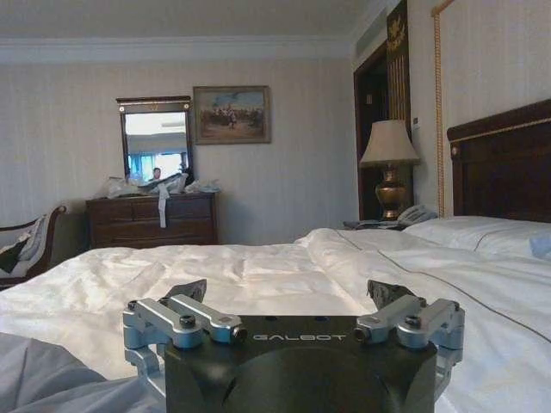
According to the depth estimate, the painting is 363 centimeters from the camera.
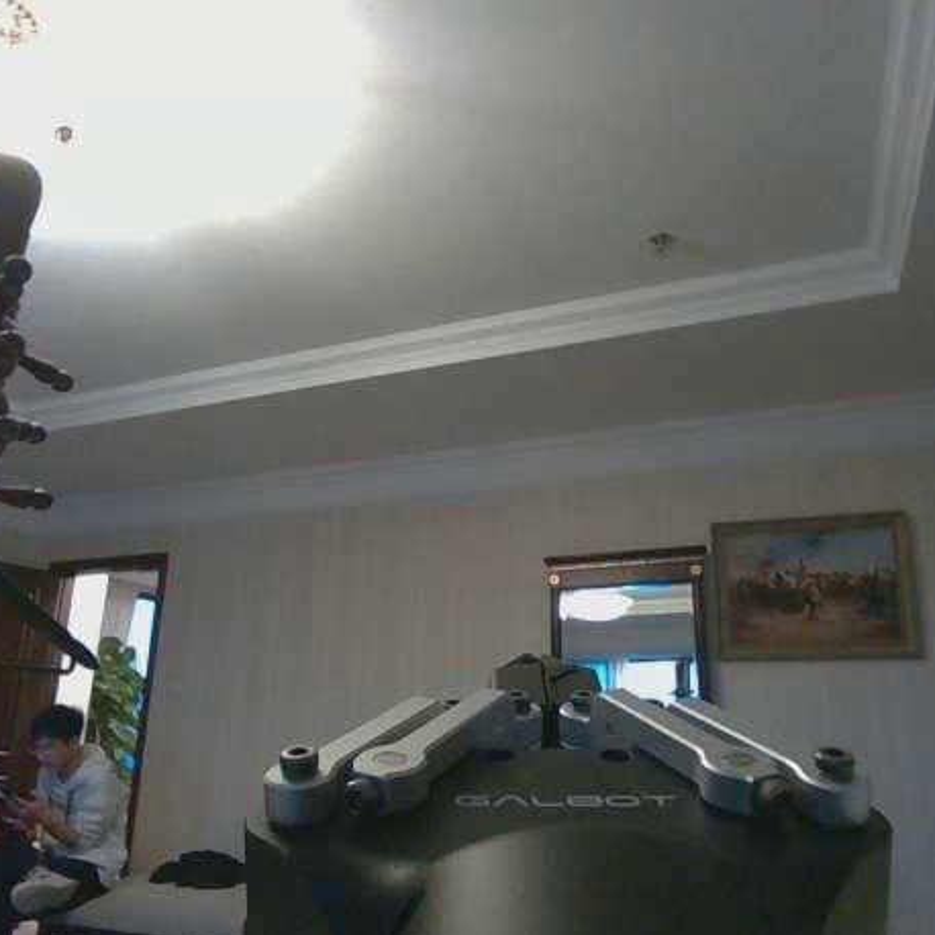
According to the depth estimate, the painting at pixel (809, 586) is 343 centimeters from the camera.
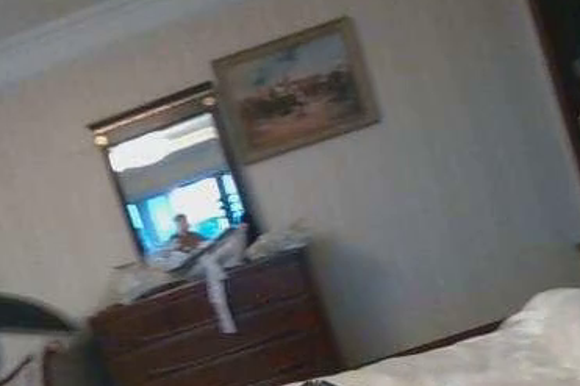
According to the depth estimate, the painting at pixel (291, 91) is 346 centimeters from the camera.
